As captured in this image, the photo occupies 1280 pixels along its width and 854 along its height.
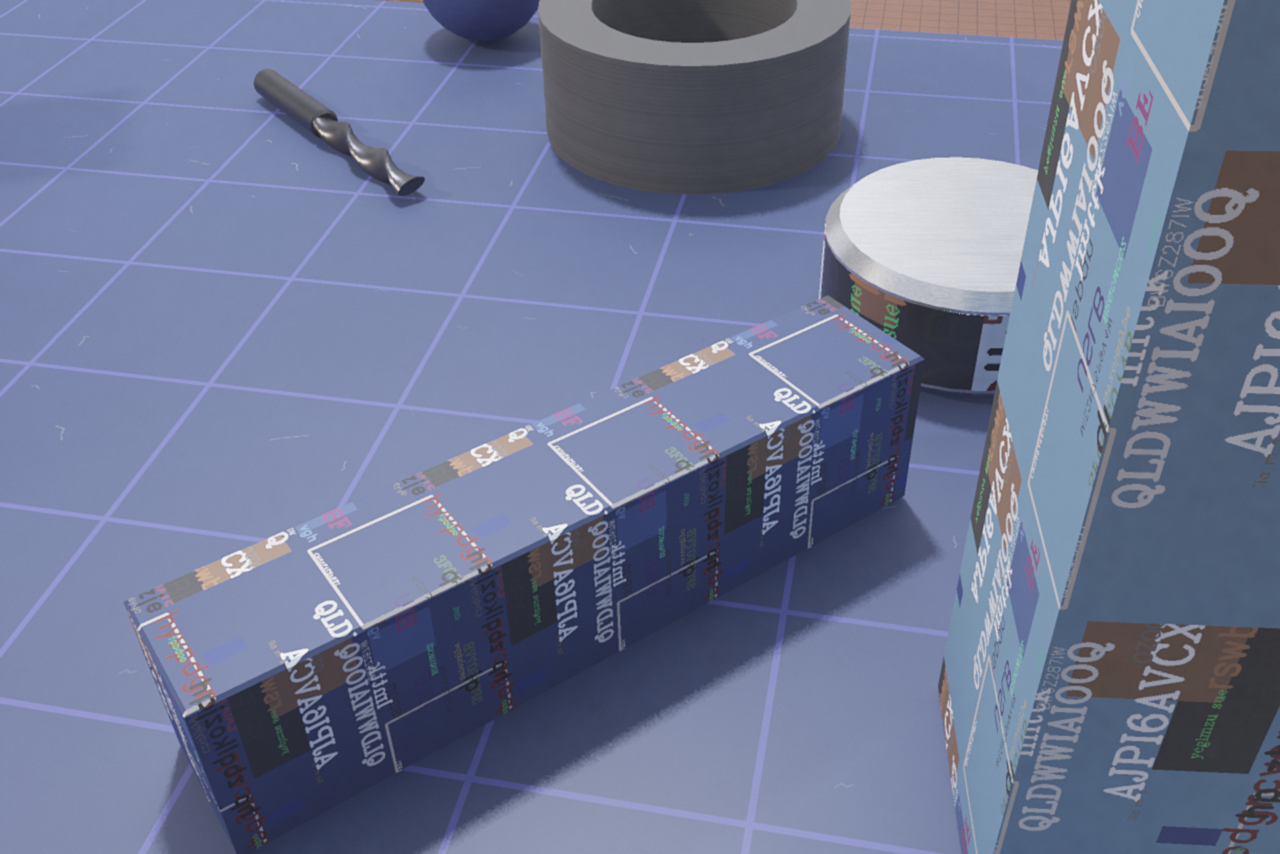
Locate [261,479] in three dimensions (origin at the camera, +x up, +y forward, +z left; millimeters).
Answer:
(-14, 338, 101)

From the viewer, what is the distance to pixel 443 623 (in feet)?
0.815

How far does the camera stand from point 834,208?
1.242ft

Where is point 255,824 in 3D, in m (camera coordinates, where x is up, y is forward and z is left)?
(-0.077, 0.247, 0.074)

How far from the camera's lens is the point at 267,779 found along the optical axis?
0.794 feet

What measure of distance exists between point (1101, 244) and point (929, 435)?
185 millimetres

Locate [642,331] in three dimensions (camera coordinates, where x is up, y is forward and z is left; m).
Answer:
(0.029, 0.389, -0.001)

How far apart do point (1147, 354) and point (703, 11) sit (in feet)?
1.286

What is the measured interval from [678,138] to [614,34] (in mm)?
44

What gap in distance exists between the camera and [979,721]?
23.3cm

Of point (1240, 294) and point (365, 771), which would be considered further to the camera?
point (365, 771)

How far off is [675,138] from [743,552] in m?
0.195

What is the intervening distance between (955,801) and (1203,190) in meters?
0.153

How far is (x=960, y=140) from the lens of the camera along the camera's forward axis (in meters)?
0.483

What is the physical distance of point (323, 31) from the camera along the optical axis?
58.1 cm

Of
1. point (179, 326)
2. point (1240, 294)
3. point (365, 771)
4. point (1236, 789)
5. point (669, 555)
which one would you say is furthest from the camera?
point (179, 326)

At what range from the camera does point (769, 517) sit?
0.296m

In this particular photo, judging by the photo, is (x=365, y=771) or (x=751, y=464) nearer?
(x=365, y=771)

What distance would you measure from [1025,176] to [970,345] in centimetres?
7.4

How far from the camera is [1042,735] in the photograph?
19.8cm

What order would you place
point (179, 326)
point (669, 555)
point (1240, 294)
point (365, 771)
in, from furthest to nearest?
point (179, 326)
point (669, 555)
point (365, 771)
point (1240, 294)

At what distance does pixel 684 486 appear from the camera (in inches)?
10.67
